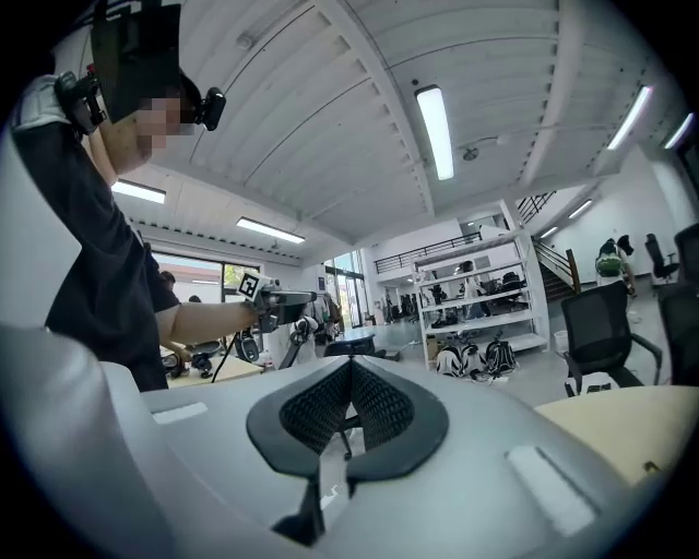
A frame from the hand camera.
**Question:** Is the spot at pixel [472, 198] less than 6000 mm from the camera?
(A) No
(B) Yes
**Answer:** B

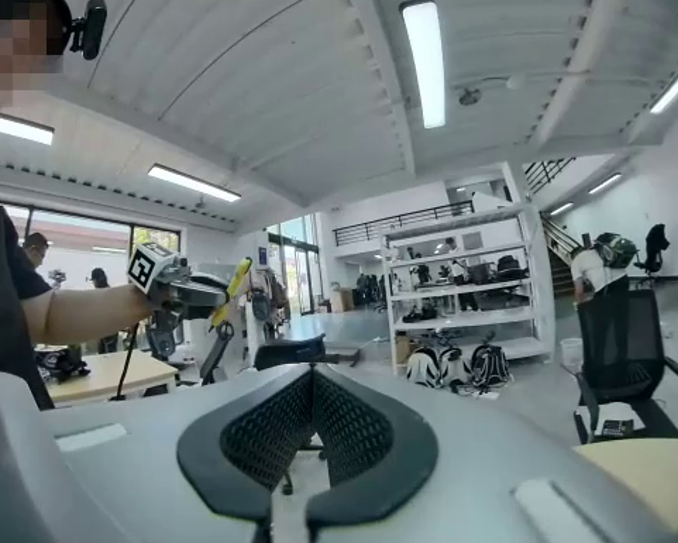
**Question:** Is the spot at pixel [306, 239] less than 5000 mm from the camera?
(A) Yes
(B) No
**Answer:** B

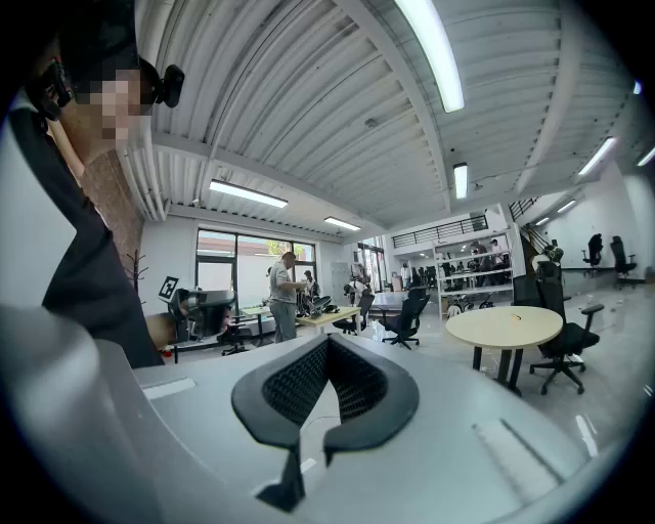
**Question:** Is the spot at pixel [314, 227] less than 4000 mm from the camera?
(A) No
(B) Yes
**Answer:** A

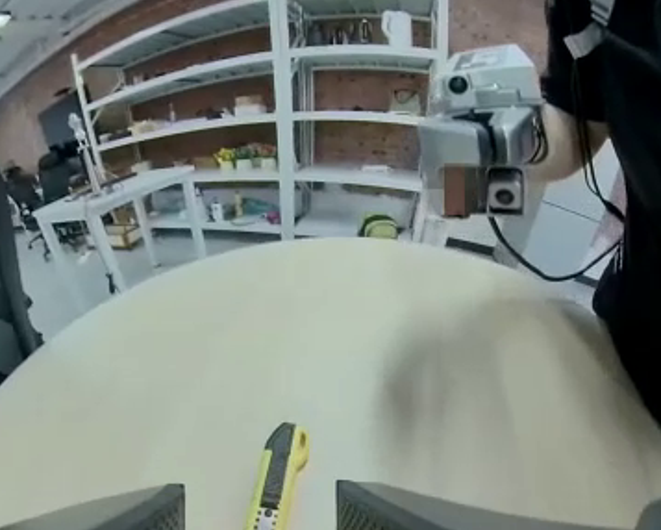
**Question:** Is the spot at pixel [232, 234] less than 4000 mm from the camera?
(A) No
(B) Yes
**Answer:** B

